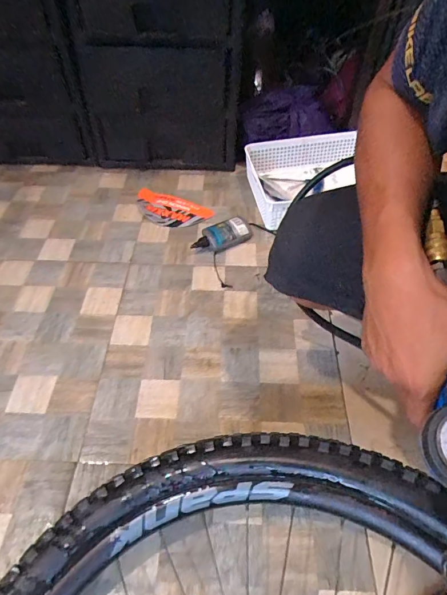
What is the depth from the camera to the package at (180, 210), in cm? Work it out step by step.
Edges: (137, 193), (213, 216)
Real span across the view ≈ 18.8 cm
Span in the image = √((213 − 137)² + (216 − 193)²) = 79 px
Focal length ≈ 380 px
Distance = focal length × real span / span in the image = 380 × 18.8 / 79 = 90.4 cm
